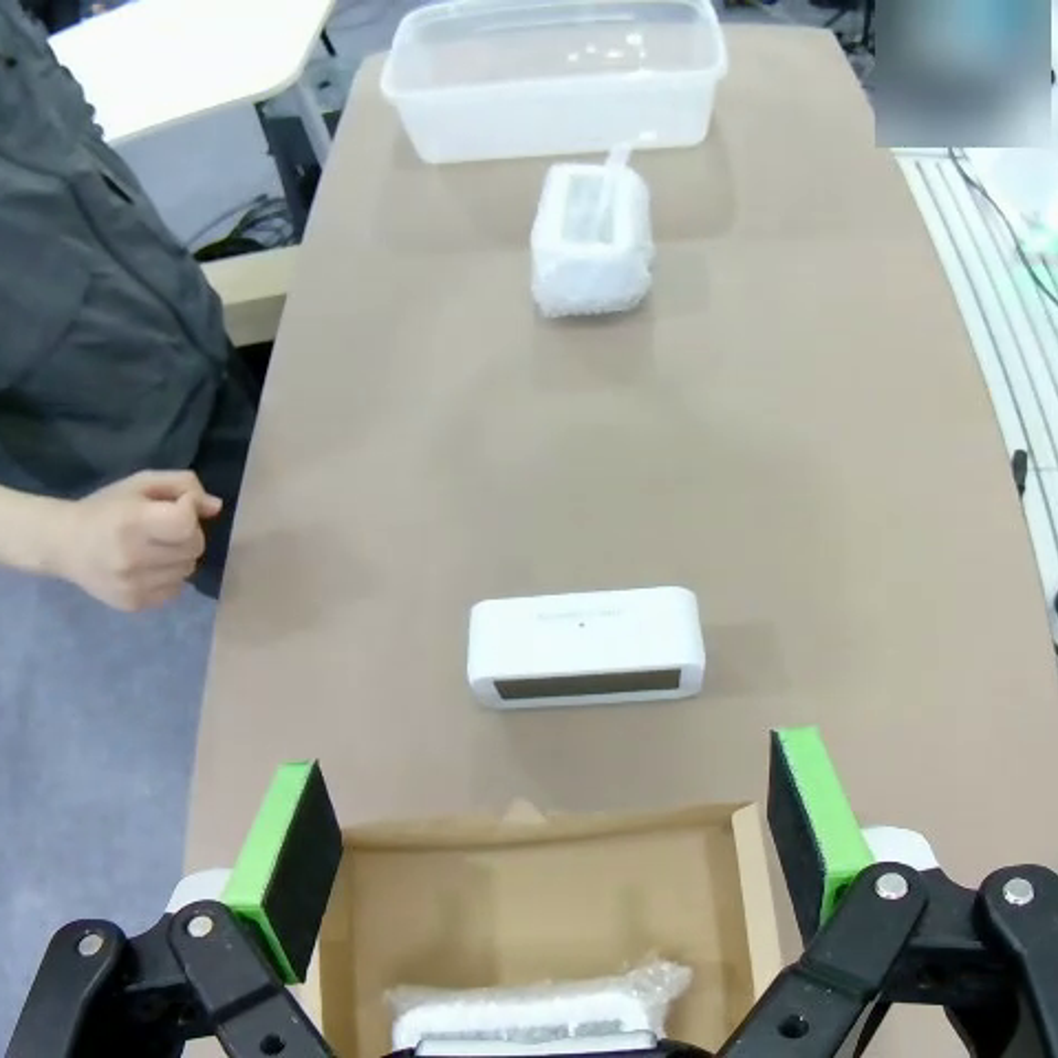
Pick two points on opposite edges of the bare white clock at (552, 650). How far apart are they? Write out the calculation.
Physical span: about 13.1 cm
Edge pixels: (468, 656), (702, 641)
Apparent span = sqrt((702 - 468)^2 + (656 - 641)^2) = 234 px
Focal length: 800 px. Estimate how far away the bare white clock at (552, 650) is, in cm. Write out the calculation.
Depth = focal length * physical span / apparent span = 800 * 13.1 / 234 = 44.8 cm
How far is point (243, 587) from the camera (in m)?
0.567
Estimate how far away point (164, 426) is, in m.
0.710
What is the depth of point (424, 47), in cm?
74.4
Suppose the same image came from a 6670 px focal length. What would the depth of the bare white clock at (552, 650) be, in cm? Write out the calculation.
Depth = focal length * physical span / apparent span = 6670 * 13.1 / 234 = 373.4 cm
